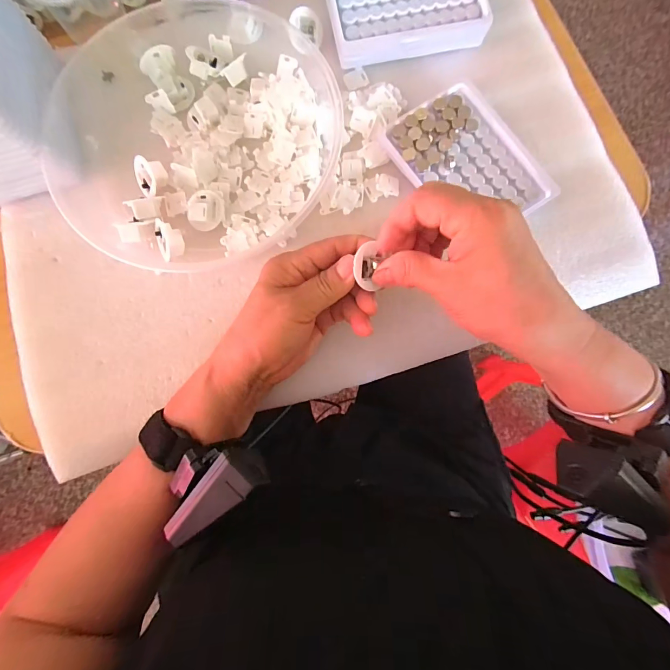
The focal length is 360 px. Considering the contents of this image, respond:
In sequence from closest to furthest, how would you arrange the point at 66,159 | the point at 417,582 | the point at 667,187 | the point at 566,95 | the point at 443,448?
the point at 66,159
the point at 566,95
the point at 417,582
the point at 443,448
the point at 667,187

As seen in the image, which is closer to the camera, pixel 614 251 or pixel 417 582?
pixel 614 251

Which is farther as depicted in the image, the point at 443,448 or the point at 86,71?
the point at 443,448

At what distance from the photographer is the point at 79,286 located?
0.947 ft

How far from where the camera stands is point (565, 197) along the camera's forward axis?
30.1 centimetres

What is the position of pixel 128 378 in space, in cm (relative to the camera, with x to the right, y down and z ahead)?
(-16.6, 3.4, 28.1)

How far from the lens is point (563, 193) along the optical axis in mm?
302

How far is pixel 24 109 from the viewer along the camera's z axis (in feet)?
0.812

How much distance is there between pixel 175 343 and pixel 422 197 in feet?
0.705

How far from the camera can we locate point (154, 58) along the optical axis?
0.938 ft

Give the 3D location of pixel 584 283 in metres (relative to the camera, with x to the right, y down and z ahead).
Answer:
(0.208, -0.044, 0.306)

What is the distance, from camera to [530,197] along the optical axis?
0.977 feet

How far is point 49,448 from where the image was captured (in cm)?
27.2

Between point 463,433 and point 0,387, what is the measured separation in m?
0.474

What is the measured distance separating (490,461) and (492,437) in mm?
32

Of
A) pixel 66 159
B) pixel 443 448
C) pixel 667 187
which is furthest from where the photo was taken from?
pixel 667 187

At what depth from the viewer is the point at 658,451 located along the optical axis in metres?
0.202

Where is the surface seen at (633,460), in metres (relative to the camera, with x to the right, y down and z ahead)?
(0.162, 0.068, 0.204)

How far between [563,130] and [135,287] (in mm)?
393

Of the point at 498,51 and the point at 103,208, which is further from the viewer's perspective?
the point at 498,51

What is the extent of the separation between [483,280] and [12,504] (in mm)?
1281

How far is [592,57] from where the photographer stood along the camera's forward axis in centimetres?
114.9

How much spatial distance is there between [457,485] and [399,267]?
299mm
